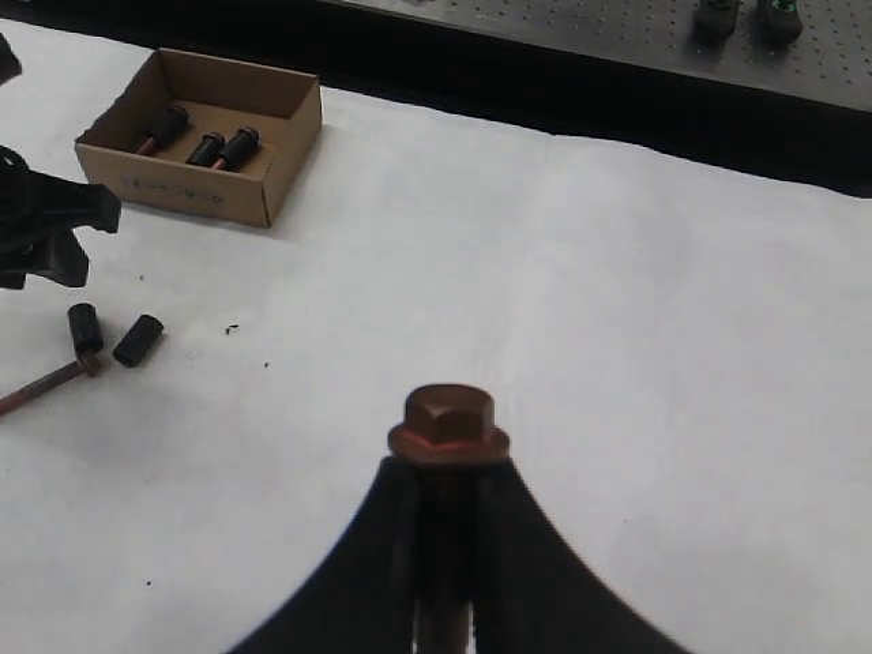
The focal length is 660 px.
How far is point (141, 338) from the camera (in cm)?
44.9
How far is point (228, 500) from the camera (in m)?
0.40
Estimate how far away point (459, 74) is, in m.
0.67
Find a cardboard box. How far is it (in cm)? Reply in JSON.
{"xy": [225, 94], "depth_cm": 61.4}
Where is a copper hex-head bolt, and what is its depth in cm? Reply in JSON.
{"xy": [450, 429], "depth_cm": 10.2}
